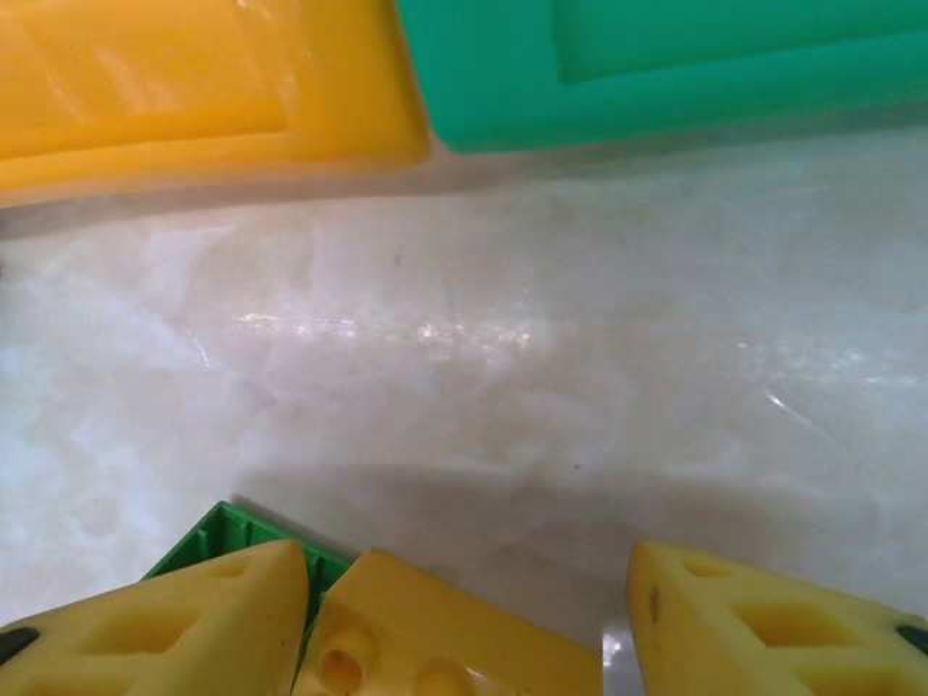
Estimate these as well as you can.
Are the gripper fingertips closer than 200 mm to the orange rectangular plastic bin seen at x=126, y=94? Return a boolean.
true
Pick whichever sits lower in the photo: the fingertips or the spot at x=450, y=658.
the spot at x=450, y=658
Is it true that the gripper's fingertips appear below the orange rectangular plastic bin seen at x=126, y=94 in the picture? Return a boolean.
true
